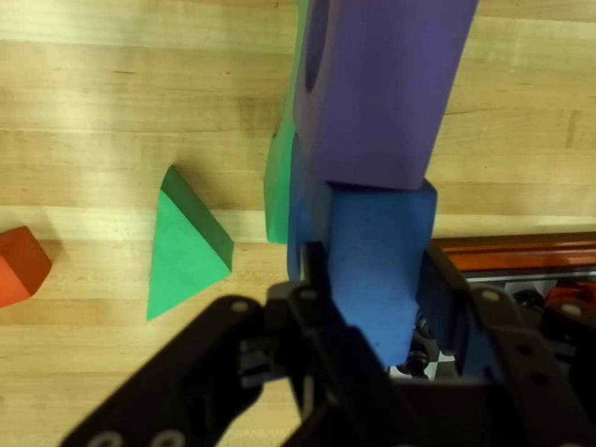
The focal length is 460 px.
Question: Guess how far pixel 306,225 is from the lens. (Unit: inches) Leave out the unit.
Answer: 7.2

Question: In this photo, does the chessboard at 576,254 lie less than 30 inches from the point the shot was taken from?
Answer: Yes

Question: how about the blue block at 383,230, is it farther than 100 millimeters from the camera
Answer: Yes

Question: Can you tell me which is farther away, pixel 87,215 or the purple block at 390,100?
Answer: pixel 87,215

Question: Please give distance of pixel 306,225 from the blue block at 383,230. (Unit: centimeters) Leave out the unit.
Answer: 4.0

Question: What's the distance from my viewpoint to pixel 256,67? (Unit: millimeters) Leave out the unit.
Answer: 271

